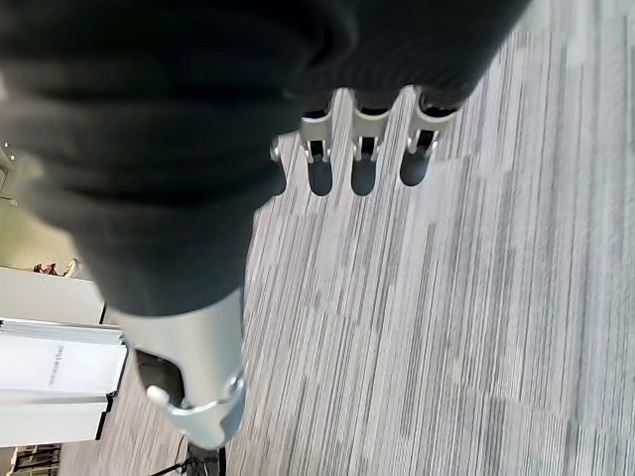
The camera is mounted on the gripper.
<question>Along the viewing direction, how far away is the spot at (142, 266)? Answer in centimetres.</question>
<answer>5.1 cm</answer>
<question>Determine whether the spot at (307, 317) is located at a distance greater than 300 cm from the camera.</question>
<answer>nope</answer>
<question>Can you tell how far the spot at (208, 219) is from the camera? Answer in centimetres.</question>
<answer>5.1 cm</answer>
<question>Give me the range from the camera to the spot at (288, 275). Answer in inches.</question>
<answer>49.8 in</answer>
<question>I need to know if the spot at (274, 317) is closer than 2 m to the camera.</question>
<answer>yep</answer>
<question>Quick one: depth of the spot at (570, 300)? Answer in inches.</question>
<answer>22.7 in</answer>
